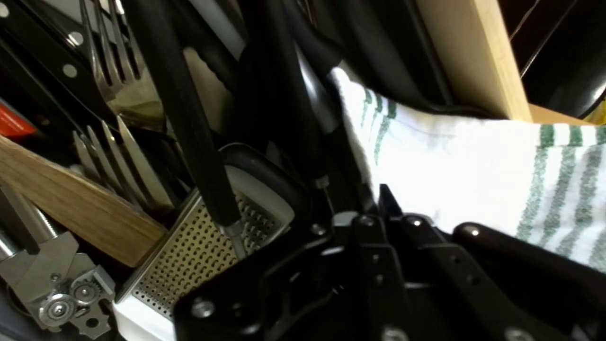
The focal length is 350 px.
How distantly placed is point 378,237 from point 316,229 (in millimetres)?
21

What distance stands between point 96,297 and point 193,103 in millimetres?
177

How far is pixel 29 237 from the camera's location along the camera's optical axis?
224 mm

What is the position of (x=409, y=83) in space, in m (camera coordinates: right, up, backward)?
(0.063, 0.053, -0.210)

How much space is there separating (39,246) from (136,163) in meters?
0.09

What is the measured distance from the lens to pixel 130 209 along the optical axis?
0.669 ft

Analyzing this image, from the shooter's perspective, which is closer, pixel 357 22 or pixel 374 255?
pixel 374 255

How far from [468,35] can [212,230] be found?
0.603ft

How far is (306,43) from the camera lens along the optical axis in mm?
189

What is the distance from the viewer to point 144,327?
0.25m

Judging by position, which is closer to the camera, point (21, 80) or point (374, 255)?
point (374, 255)

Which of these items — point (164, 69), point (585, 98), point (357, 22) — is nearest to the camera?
point (164, 69)

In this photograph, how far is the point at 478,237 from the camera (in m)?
0.12

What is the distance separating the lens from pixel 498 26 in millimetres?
166

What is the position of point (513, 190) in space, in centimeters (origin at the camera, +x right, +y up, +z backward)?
(10.6, -0.9, -17.7)

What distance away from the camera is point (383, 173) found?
0.595 ft

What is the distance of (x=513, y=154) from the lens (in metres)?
0.18

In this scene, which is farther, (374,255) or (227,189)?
(227,189)

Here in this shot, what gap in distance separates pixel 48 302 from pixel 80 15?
18.0 centimetres

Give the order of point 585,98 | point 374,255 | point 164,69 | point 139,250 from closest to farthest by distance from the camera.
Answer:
1. point 374,255
2. point 164,69
3. point 139,250
4. point 585,98

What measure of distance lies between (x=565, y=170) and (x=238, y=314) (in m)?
0.17

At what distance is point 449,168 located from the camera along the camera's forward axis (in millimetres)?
185

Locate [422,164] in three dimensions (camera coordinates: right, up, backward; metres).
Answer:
(0.063, 0.004, -0.186)
